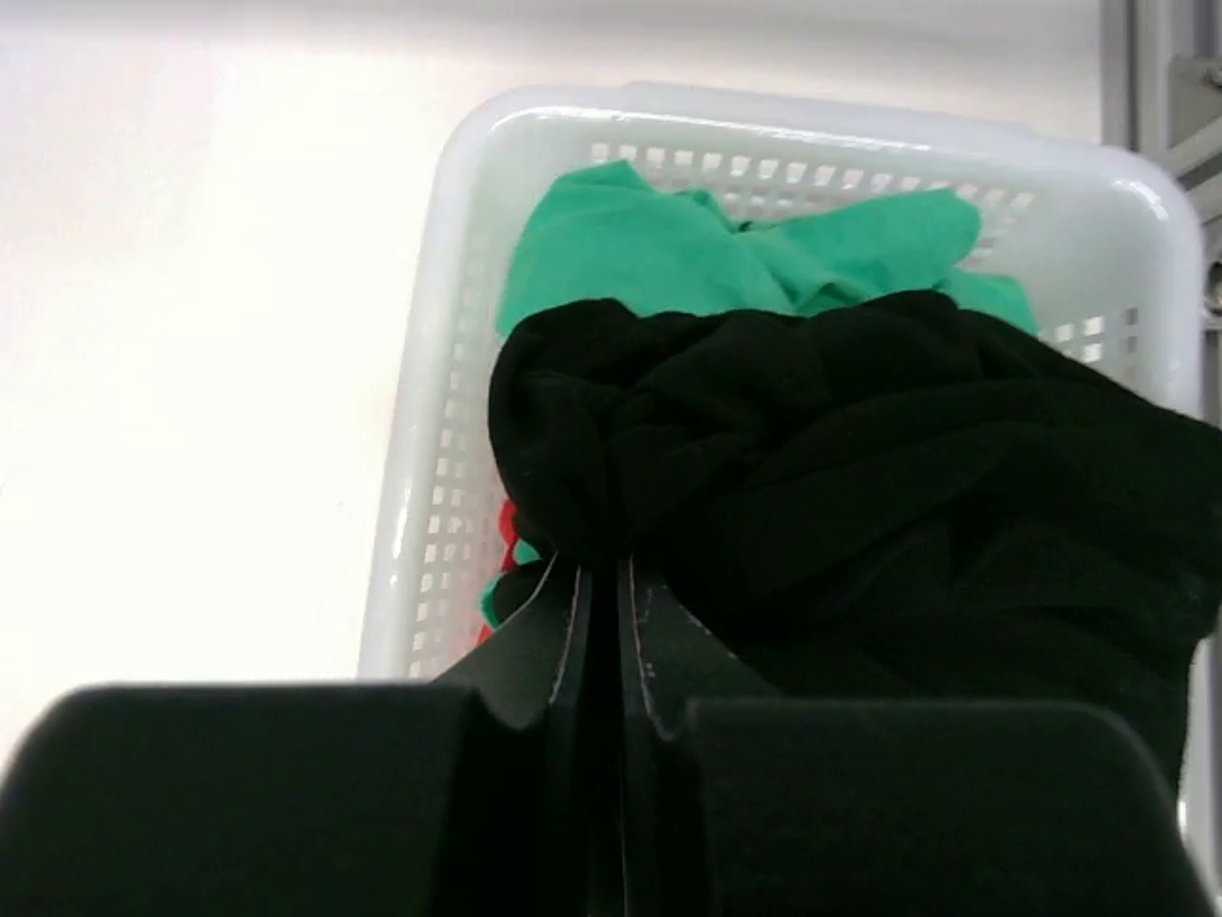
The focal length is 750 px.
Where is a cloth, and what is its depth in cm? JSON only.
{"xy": [604, 237], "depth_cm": 26.2}
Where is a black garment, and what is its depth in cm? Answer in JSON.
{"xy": [902, 497], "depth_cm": 14.4}
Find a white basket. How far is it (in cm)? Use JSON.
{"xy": [1089, 224], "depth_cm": 26.9}
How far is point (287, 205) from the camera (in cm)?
37.1
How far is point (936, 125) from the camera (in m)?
0.262
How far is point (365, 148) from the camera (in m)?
0.372
